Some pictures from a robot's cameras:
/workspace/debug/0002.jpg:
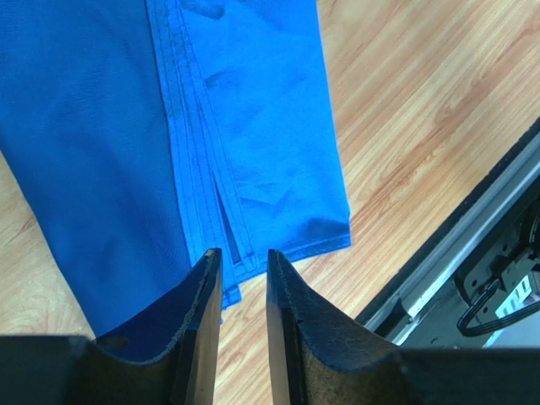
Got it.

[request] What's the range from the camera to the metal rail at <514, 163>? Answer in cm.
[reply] 35.0 cm.
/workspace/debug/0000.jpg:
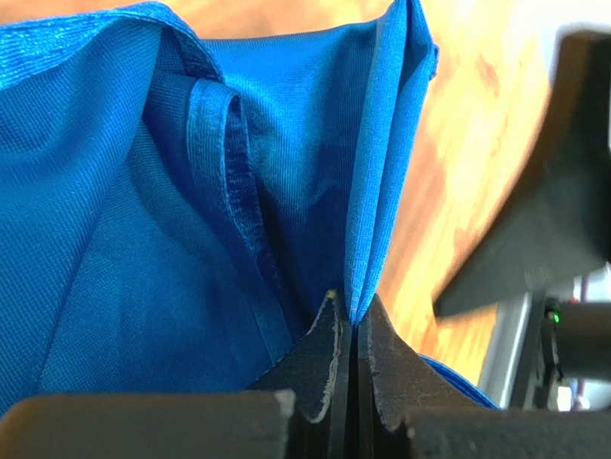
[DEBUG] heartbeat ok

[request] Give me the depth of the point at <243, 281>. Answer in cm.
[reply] 14.3 cm.
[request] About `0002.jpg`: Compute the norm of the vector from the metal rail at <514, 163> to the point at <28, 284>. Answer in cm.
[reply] 34.9 cm.
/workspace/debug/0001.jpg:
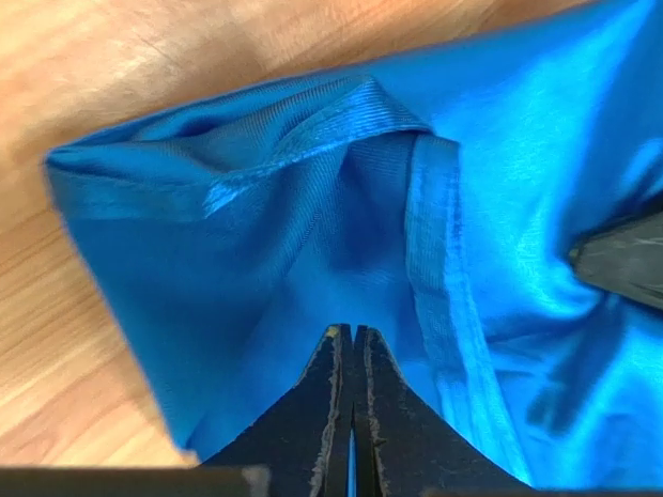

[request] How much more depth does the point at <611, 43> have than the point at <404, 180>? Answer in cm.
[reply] 2.6 cm.
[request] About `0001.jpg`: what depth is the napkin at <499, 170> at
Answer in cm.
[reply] 16.6 cm.
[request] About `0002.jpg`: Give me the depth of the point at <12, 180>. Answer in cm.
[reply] 16.8 cm.
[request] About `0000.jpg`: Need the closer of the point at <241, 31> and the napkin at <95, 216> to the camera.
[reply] The napkin at <95, 216>.
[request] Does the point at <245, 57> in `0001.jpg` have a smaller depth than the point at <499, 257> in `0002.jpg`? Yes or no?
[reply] Yes.
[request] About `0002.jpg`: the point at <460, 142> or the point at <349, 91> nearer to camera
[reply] The point at <349, 91>.
